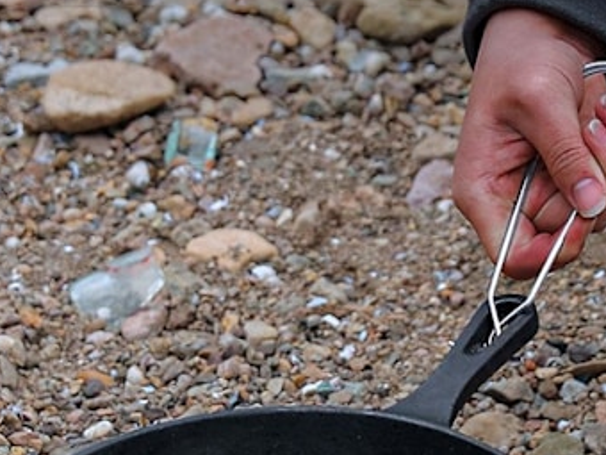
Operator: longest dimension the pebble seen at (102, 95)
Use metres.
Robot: approximately 0.075 metres
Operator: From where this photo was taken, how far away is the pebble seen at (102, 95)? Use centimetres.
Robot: approximately 129.4 centimetres
